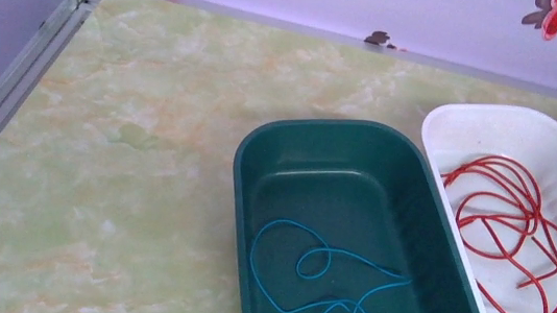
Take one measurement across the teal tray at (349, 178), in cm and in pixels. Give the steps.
Actual size ≈ 16.4 cm
Edge pixels: (240, 288), (462, 270)
Apparent size = sqrt((462 - 240)^2 + (288 - 270)^2) = 223 px
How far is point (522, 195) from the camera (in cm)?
42.9
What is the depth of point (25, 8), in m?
0.474
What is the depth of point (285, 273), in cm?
34.5
